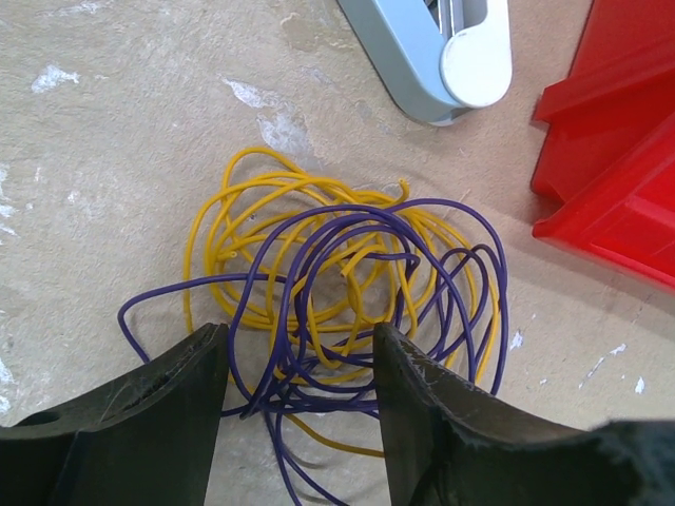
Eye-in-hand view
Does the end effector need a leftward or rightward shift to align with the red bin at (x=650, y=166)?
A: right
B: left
A

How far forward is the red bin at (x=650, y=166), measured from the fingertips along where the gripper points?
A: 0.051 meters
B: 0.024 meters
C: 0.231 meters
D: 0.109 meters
B

